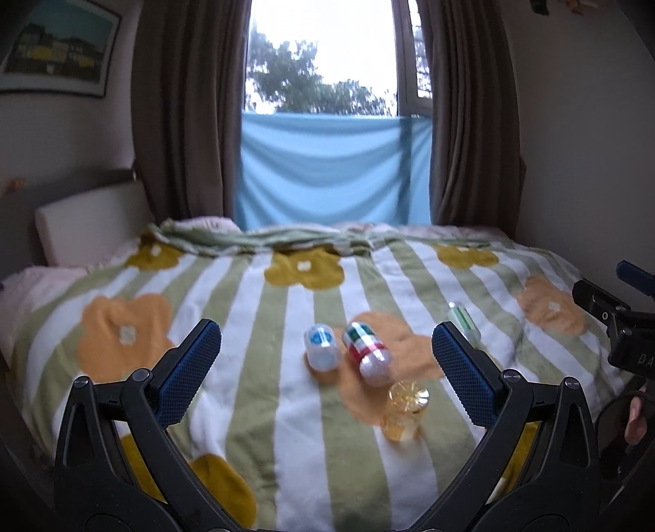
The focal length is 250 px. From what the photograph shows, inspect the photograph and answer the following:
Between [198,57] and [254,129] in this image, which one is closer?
[198,57]

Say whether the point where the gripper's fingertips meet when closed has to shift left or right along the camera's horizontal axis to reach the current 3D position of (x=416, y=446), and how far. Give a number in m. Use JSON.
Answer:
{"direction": "right", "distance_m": 0.126}

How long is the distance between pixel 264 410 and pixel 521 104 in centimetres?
174.1

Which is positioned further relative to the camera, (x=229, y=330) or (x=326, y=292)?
(x=326, y=292)

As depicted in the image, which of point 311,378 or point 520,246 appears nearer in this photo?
point 311,378

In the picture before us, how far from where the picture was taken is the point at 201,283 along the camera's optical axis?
643mm

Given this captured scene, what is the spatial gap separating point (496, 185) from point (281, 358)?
140.7 centimetres

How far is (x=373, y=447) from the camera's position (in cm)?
26.8

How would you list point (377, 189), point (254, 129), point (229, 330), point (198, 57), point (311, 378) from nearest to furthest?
point (311, 378) → point (229, 330) → point (198, 57) → point (254, 129) → point (377, 189)

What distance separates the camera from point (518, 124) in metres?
1.00

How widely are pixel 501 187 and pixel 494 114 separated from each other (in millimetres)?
426

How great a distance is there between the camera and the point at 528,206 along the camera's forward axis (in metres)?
1.07

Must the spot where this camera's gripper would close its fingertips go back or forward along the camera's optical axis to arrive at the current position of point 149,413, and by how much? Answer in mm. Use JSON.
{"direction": "back", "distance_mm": 84}

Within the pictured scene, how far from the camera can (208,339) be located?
0.327 feet

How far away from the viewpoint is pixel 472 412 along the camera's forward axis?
0.07m

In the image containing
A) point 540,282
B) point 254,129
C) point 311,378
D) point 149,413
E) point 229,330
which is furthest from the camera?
point 254,129

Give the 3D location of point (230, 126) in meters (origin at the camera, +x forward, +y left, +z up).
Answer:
(1.004, 0.450, 0.577)

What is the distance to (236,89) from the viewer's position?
93.9 centimetres

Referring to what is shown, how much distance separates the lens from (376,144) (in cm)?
125.6

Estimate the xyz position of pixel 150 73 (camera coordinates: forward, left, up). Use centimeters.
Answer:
(78.3, 88.9, 89.2)

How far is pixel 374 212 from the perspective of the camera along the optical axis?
137.8cm

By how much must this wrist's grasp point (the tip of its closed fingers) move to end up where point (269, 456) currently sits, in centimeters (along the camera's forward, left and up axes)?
(12.0, 7.9, -24.3)

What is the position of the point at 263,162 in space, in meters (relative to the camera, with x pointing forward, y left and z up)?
(1.229, 0.337, 0.462)

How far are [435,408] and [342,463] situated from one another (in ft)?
0.56

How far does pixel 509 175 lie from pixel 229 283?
4.876 ft

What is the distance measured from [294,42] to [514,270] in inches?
58.93

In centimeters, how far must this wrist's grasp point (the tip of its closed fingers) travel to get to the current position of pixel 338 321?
44.7
